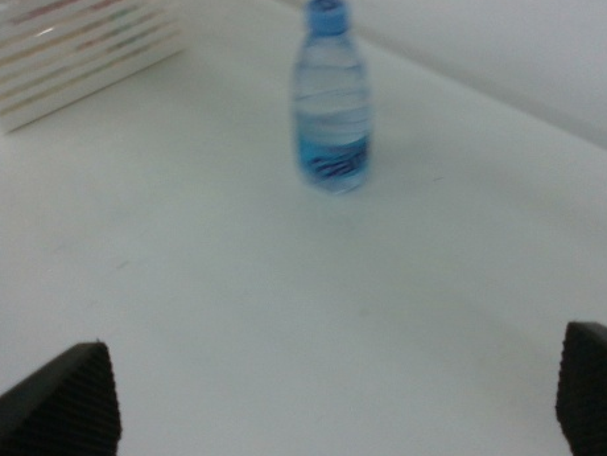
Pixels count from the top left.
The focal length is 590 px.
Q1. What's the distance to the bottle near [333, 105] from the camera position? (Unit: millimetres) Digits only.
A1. 465

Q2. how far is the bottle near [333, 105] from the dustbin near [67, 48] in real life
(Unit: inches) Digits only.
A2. 11.2

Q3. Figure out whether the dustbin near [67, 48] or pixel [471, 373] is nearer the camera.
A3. pixel [471, 373]

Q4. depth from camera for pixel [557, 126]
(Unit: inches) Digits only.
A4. 25.3

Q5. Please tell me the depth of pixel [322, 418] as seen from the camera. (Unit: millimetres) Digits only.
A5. 384

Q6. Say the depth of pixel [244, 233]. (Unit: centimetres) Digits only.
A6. 49.6

